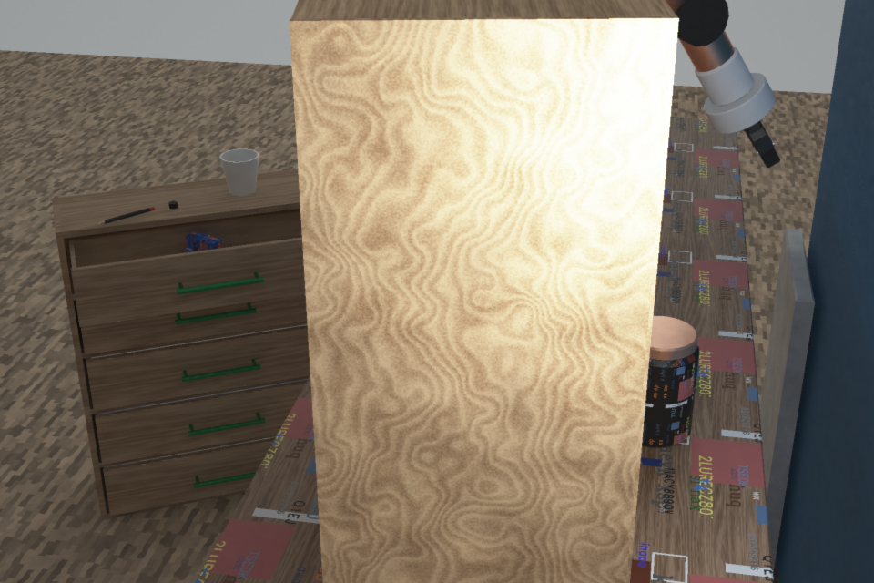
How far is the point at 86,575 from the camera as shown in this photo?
2.478 metres

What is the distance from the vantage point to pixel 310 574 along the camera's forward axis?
1.154 m

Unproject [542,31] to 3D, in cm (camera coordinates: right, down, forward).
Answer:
(6.8, -16.8, 78.4)

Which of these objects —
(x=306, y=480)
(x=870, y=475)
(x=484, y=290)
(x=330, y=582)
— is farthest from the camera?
(x=870, y=475)

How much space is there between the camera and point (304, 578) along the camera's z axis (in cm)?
114.8

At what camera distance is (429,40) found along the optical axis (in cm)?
78.6

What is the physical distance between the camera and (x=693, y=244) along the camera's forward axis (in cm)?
181.9

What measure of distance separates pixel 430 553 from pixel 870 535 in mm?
824

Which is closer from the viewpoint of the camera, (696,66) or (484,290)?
(484,290)

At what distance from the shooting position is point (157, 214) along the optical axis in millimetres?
2411

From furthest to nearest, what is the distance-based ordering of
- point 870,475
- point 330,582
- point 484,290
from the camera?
point 870,475
point 330,582
point 484,290

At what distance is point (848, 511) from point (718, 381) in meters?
0.421

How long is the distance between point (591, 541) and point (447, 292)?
0.253 meters

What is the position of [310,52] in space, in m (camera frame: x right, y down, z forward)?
(-0.082, -0.156, 0.789)

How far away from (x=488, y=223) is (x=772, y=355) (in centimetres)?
178.2

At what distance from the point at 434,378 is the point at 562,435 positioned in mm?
110

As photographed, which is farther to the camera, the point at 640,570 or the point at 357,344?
the point at 640,570

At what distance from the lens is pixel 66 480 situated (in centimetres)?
277.2

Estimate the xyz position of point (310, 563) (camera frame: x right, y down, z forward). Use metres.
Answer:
(-0.122, 0.262, 1.168)

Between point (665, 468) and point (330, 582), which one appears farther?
point (665, 468)

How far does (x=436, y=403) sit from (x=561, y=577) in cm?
19.7

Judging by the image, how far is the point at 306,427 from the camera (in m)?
1.380

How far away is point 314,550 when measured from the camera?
1.185 m
